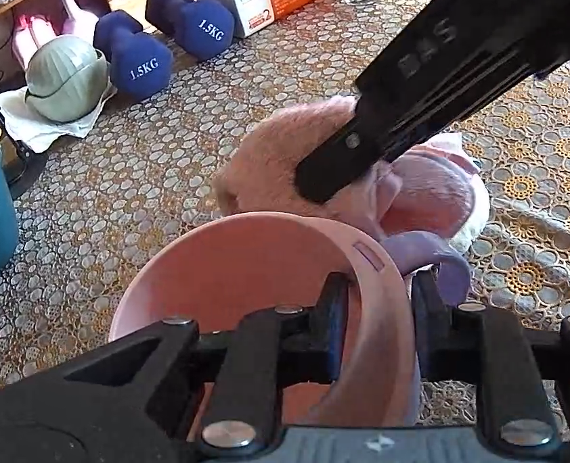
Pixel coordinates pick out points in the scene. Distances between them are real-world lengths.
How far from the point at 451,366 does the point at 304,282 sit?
70 millimetres

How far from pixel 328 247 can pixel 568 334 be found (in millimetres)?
72

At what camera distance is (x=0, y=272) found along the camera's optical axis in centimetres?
34.8

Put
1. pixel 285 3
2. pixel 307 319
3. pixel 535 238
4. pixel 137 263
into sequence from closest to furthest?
1. pixel 307 319
2. pixel 535 238
3. pixel 137 263
4. pixel 285 3

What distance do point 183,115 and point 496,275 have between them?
0.29 metres

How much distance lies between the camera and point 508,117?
0.30 m

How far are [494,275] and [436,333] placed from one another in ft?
0.48

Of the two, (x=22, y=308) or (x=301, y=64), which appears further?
(x=301, y=64)

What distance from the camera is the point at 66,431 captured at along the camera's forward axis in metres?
0.06

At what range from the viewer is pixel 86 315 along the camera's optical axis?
0.29m

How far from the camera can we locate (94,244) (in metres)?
0.34

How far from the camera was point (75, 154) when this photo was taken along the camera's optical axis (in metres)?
0.43

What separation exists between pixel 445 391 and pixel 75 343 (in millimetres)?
207

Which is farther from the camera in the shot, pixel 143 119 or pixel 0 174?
pixel 143 119

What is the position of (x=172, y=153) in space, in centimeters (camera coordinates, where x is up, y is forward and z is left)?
(5.8, 38.3, 8.8)

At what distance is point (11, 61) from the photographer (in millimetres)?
1526

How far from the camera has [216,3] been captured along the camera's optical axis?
1.490 feet

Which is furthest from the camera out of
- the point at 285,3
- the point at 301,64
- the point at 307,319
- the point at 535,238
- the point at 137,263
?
the point at 285,3

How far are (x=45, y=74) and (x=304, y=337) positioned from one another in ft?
1.44

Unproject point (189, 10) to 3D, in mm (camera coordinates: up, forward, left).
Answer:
(207, 448, 98)

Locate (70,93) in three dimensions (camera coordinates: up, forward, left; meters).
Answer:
(0.122, 0.439, 0.208)

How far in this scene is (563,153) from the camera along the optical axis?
26.4cm

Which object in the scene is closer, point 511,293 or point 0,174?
point 511,293
